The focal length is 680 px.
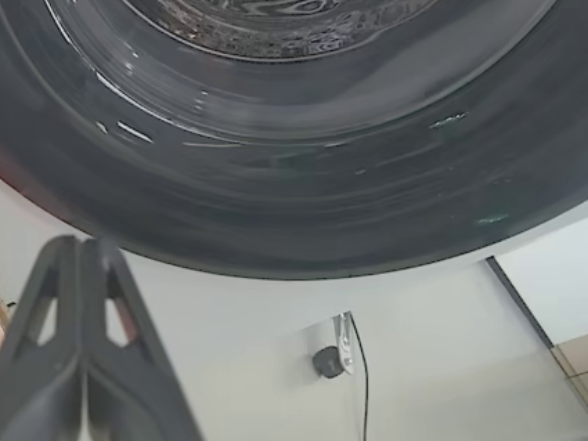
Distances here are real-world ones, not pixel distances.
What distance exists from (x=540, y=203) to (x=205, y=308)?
224 millimetres

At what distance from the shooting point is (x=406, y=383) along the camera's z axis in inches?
64.99

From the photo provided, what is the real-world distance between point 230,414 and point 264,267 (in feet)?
1.796

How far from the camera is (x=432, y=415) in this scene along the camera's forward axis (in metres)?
1.698

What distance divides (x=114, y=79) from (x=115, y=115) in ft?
0.071

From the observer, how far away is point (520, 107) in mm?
383

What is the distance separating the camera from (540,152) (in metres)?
0.391

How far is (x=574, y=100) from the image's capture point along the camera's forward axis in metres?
0.377

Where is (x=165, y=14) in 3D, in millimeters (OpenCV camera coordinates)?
(-72, -120, 392)

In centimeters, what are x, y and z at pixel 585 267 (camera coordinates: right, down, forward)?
(116.2, 18.0, 339.2)

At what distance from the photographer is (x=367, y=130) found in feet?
1.329

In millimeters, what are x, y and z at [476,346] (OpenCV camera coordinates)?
(529, 383, 2448)

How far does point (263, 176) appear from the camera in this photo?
1.313 feet

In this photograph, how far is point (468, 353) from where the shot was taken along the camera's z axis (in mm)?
2308

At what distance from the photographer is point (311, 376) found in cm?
120.9

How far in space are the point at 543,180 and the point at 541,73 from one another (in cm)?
5.5
